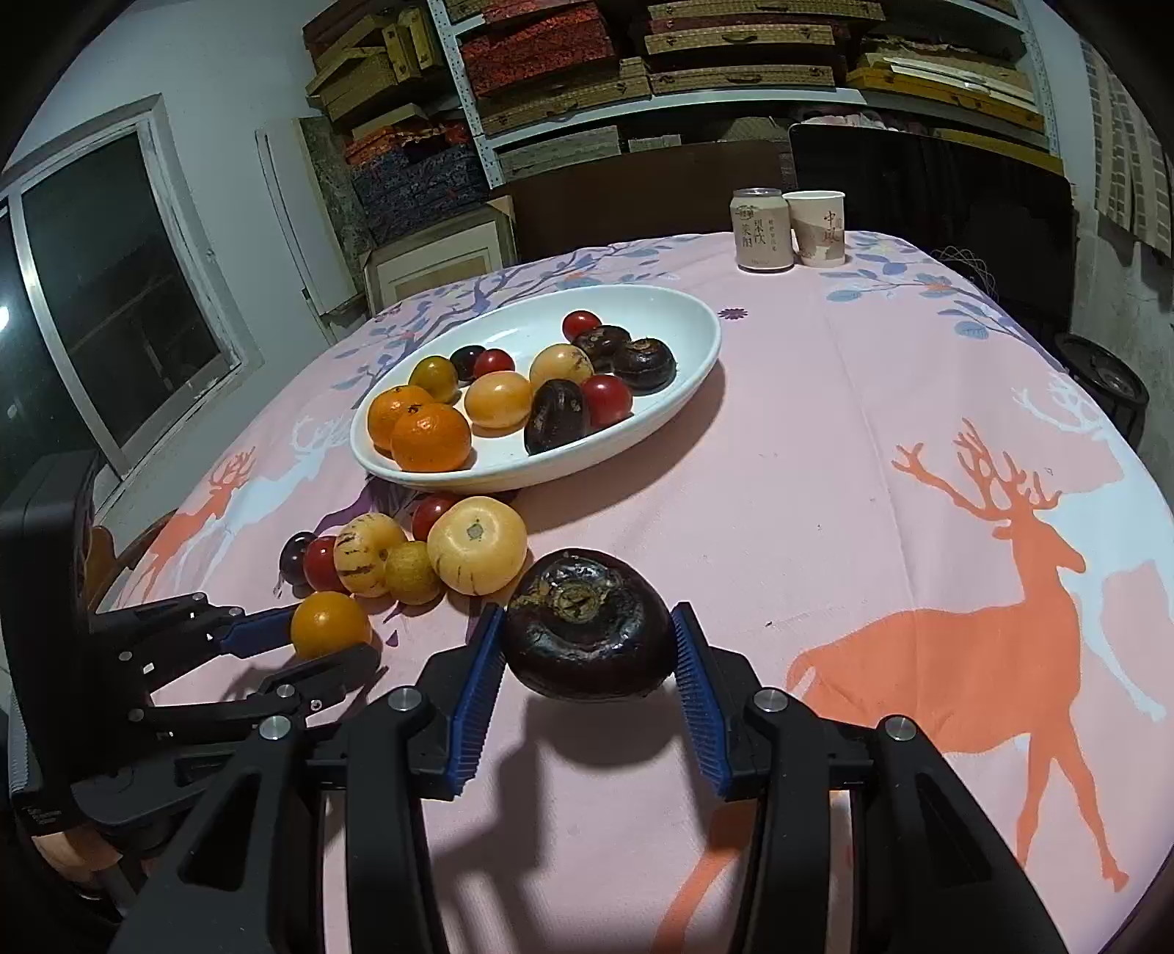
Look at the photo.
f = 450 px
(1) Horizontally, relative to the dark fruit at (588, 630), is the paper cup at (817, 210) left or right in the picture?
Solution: right
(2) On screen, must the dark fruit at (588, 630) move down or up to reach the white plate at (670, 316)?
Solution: up
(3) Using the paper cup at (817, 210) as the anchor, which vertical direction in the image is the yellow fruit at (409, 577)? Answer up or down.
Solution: down
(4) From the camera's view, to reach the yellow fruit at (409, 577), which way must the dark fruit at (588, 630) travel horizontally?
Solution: left
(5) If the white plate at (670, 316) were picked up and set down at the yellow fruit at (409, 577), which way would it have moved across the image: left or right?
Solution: left
